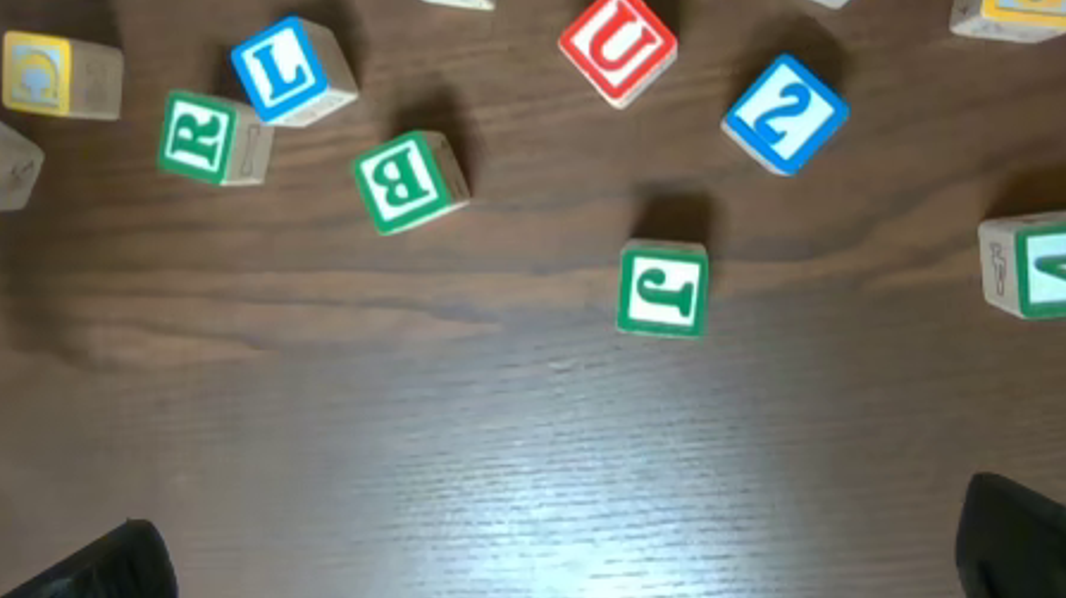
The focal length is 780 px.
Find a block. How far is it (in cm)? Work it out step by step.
Position in the image: (1052, 275)
Opposite edges: (1046, 215), (1055, 318)
Apparent span = √((1055 − 1046)² + (318 − 215)²) = 103 px
Actual span ≈ 3.4 cm
Depth = focal length × actual span ÷ apparent span = 780 × 3.4 ÷ 103 = 25.7 cm
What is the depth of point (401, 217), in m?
0.283
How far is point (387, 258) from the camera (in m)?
0.319
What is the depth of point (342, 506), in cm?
33.9
